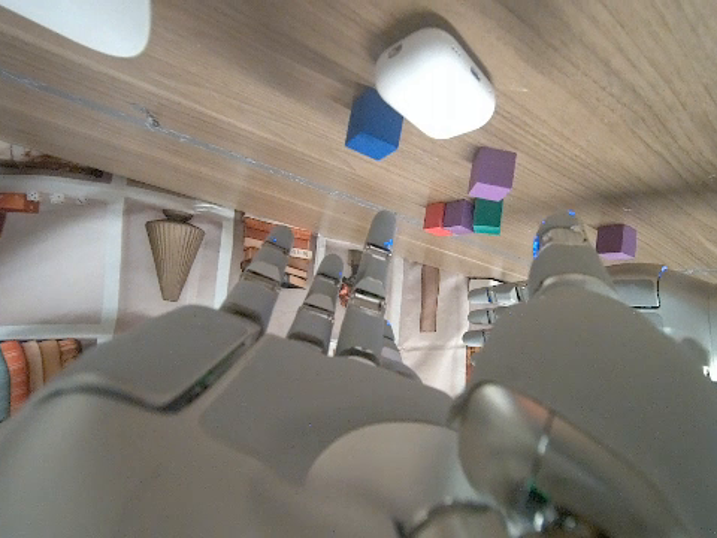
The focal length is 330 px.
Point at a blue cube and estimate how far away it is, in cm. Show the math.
Position in the image: (374, 124)
Opposite edges: (350, 118), (401, 130)
Size in the image = sqrt((401 - 350)**2 + (130 - 118)**2) = 52 px
Actual size ~ 3.1 cm
Distance = focal length * actual size / size in the image = 330 * 3.1 / 52 = 19.7 cm
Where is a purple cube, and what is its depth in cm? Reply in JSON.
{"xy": [492, 171], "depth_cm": 23.1}
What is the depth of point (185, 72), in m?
0.210
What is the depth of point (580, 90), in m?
0.166
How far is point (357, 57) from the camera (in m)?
0.171
